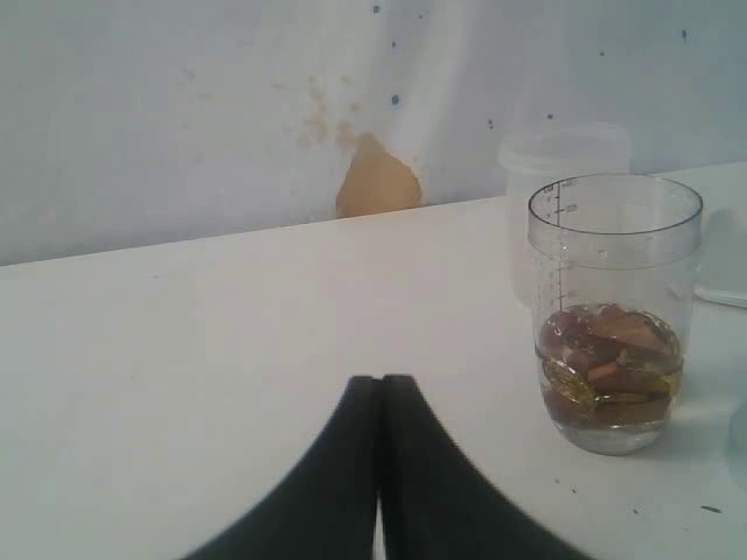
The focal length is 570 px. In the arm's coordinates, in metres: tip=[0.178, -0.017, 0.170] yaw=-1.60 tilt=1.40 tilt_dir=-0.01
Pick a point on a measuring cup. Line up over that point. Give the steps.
Measuring cup: pixel (615, 309)
Where the gripper would land: below the image
Offset right in the image ≈ 0.111 m
Offset up in the image ≈ 0.149 m
Image right, in the arm's axes = (cos(yaw), sin(yaw)) = (cos(-1.60), sin(-1.60)) = (-0.029, -1.000)
Image up, in the arm's axes = (-sin(yaw), cos(yaw)) = (1.000, -0.029)
Move = offset right * image right + offset up * image up = 0.111 * (-0.029, -1.000) + 0.149 * (1.000, -0.029) = (0.146, -0.115) m
Goal = tip + move = (0.178, -0.017) + (0.146, -0.115) = (0.324, -0.132) m
Distance to move = sqrt(0.146^2 + (-0.115)^2) = 0.186 m
Lined up before the move (within 0.02 m)? 0.186 >= 0.02, so no
